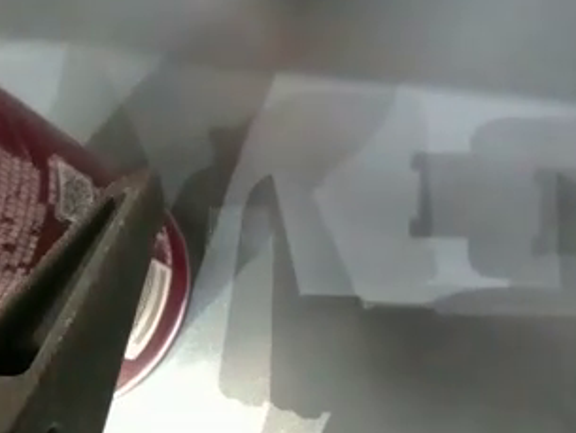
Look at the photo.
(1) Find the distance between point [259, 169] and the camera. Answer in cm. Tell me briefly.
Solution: Roughly 19.6 cm from the viewpoint.
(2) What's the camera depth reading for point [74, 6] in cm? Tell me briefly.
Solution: Roughly 24.1 cm.
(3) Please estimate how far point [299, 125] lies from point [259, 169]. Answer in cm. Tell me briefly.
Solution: Around 1.9 cm.
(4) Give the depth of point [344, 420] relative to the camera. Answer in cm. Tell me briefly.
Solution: I'd say 16.3 cm.
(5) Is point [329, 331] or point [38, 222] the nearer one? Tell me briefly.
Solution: Going with point [38, 222].
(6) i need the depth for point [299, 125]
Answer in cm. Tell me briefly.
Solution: 19.7 cm.
